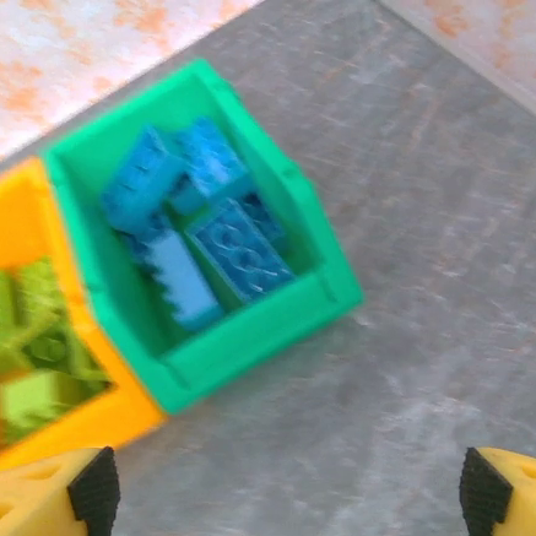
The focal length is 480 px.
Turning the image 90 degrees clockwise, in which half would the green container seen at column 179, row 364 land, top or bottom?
top
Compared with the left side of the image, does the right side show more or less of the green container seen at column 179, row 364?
less
